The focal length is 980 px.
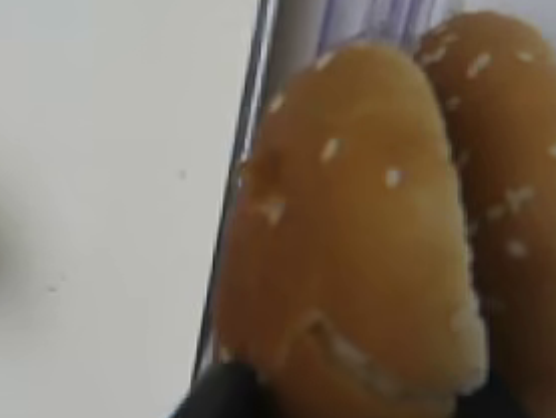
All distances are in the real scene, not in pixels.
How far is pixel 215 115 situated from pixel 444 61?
0.279 feet

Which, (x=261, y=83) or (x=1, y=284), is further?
(x=1, y=284)

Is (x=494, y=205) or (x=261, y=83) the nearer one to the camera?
(x=494, y=205)

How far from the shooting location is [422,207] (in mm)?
99

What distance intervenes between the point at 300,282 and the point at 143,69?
0.414ft

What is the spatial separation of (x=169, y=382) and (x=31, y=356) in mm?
41

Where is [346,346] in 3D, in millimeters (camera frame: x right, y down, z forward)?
(7, 14, 101)

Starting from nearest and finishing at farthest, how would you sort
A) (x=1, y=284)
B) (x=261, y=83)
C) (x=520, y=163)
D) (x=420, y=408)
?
1. (x=420, y=408)
2. (x=520, y=163)
3. (x=261, y=83)
4. (x=1, y=284)

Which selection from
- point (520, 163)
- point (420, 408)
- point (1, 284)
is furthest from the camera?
point (1, 284)

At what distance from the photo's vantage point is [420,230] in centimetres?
9.9

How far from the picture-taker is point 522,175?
0.12 m

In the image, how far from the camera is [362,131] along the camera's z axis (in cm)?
10.5

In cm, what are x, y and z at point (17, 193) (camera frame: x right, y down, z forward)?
(-6.4, -0.4, 24.9)

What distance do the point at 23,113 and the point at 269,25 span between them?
72mm

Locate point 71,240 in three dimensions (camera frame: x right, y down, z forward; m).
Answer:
(-0.051, 0.008, 0.247)

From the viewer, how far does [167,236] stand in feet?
0.77

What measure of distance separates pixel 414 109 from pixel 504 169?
25 millimetres

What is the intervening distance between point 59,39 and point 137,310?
6.8cm

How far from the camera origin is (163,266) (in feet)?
0.78

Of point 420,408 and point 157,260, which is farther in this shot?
point 157,260

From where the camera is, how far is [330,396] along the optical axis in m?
0.10

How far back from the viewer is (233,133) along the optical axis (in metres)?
0.22

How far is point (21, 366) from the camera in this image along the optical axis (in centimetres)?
26.9
